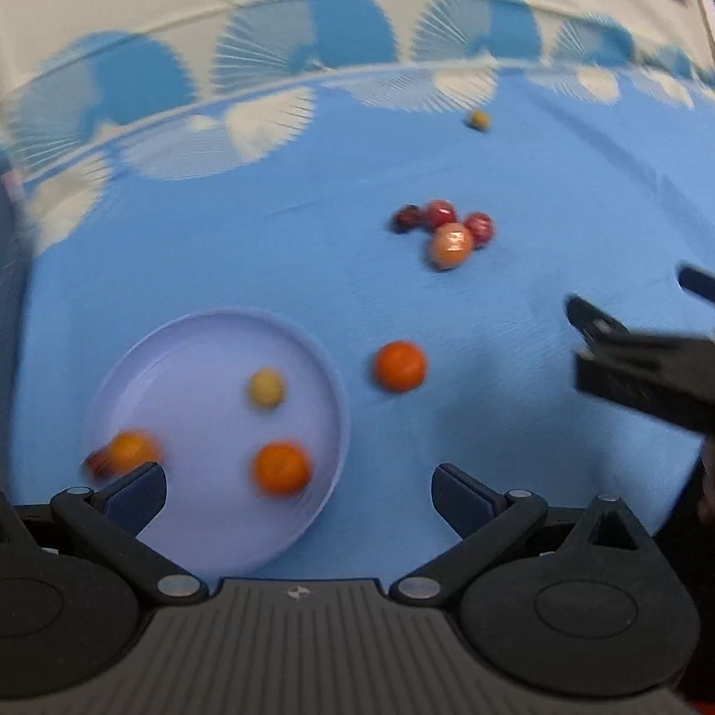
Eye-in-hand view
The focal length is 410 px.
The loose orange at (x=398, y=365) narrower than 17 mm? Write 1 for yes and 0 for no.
0
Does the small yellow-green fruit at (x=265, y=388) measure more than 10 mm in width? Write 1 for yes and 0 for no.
1
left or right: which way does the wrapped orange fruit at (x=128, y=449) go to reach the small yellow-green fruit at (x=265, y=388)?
right
